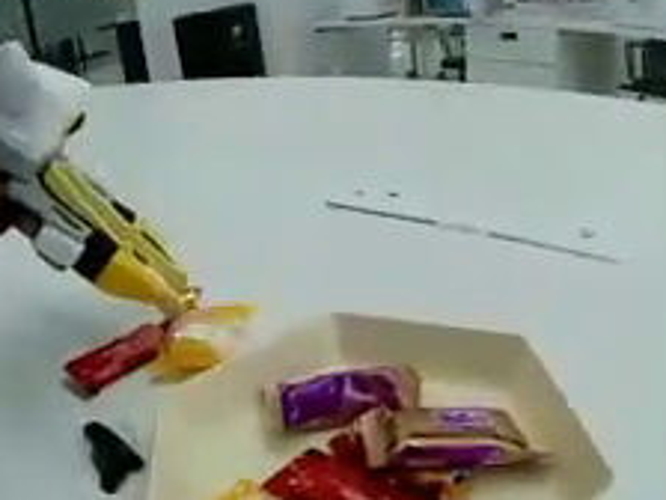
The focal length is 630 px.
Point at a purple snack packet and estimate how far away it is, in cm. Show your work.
Pixel: (313, 403)
Edge pixels: (278, 412), (417, 378)
Apparent size = sqrt((417 - 278)^2 + (412 - 378)^2) = 143 px
Real size ≈ 7.5 cm
Distance = focal length * real size / apparent size = 630 * 7.5 / 143 = 33.0 cm
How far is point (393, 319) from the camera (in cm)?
35.5
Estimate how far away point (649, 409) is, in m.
0.310
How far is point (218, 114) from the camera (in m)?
1.084
